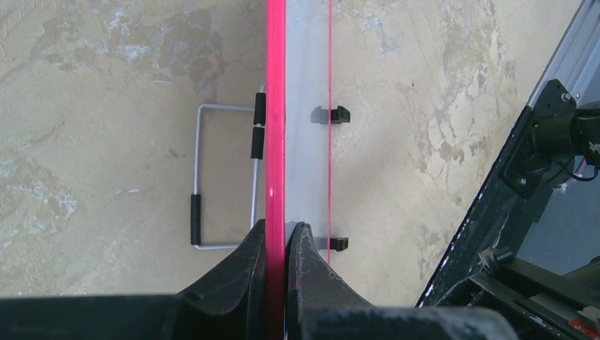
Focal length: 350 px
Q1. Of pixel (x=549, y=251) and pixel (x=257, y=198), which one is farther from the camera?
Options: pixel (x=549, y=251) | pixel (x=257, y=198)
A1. pixel (x=549, y=251)

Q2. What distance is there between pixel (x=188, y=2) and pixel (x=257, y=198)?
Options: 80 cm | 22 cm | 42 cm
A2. 22 cm

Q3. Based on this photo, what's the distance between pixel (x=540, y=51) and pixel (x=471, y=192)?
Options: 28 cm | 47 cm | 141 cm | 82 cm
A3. 28 cm

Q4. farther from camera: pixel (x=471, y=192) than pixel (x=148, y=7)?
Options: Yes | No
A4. Yes

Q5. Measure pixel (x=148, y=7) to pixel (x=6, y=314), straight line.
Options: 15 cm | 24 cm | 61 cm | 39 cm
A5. 39 cm

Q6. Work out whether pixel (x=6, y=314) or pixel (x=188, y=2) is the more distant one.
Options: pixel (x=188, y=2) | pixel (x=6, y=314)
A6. pixel (x=188, y=2)

